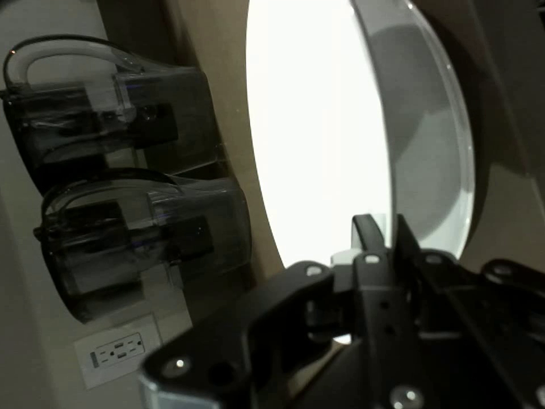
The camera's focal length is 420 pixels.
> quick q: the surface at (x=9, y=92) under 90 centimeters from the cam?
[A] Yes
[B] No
A
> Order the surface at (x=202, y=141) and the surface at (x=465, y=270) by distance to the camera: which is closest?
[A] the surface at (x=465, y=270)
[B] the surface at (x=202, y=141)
A
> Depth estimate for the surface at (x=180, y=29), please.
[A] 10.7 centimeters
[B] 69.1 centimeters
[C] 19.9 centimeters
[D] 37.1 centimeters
B
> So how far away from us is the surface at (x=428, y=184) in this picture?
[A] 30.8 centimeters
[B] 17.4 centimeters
B
